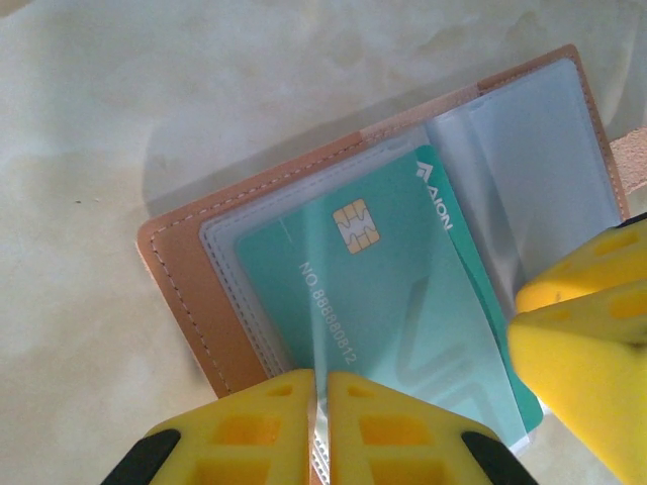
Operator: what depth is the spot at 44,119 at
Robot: About 3.2 inches.
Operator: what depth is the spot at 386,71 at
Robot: About 4.6 inches.
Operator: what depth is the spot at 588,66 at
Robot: About 6.1 inches.
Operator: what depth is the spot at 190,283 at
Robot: About 3.5 inches.
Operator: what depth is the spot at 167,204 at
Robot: About 3.6 inches.
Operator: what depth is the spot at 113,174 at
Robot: About 3.4 inches.
